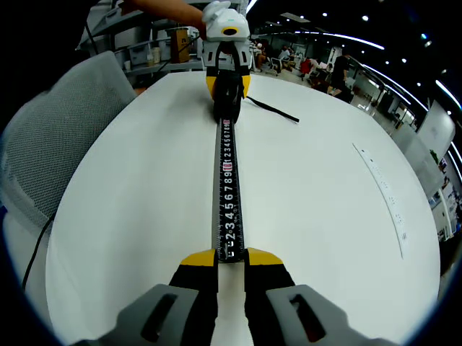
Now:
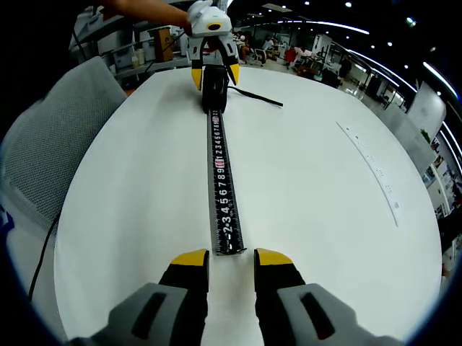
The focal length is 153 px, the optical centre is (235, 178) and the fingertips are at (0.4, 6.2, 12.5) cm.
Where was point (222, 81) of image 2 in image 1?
[236, 88]
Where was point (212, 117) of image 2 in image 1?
[223, 120]
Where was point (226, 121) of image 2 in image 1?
[237, 130]
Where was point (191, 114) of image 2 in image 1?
[202, 121]
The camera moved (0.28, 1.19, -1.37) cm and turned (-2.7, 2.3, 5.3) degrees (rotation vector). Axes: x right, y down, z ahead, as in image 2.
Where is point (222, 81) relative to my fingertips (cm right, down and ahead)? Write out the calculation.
Match in image 1: (236, 88)
Lens distortion: too large to triangulate
Estimated depth ≈ 22.7 cm
Right of the camera ≈ -2.2 cm
Down from the camera ≈ -17.0 cm
From the fingertips = (right, down, depth) - fingertips = (-2.2, -17.0, 22.7) - (0.4, 6.2, 12.5) = (-2.6, -23.2, 10.2) cm
Between the fingers? no
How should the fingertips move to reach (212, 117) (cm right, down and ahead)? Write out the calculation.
Match in image 1: (223, 120)
Lens distortion: small
Corrected for the turn = (223, 120) rotated by (2.7, -2.3, -5.3) degrees = (211, 113)
Parallax in y = 113 - 117 = -4 px, too small to triangulate
Estimated depth ≈ 24.3 cm
Right of the camera ≈ -3.9 cm
Down from the camera ≈ -10.4 cm
From the fingertips = (right, down, depth) - fingertips = (-3.9, -10.4, 24.3) - (0.4, 6.2, 12.5) = (-4.3, -16.6, 11.8) cm
Between the fingers? no
